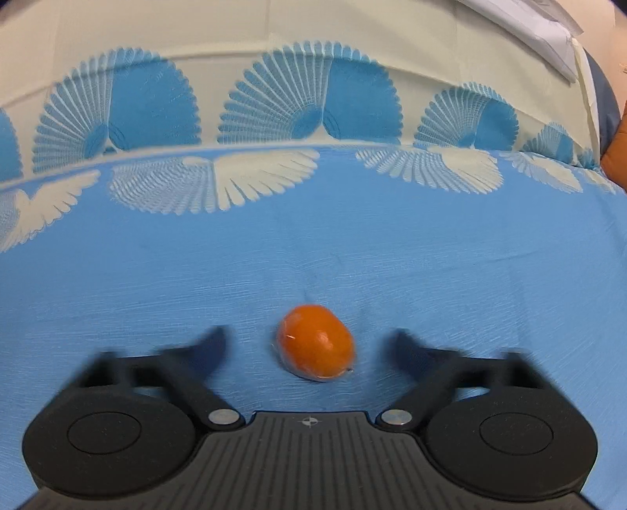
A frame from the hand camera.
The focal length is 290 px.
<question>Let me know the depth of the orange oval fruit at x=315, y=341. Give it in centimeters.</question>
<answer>It's roughly 12.8 centimeters from the lens.</answer>
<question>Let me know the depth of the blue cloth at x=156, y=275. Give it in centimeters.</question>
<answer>It's roughly 18.1 centimeters from the lens.</answer>
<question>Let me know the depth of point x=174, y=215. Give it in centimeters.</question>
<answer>It's roughly 23.8 centimeters from the lens.</answer>
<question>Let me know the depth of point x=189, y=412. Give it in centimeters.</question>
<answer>It's roughly 5.9 centimeters from the lens.</answer>
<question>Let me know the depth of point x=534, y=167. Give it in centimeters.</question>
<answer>It's roughly 41.1 centimeters from the lens.</answer>
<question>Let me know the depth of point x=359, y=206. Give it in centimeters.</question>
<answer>It's roughly 25.9 centimeters from the lens.</answer>
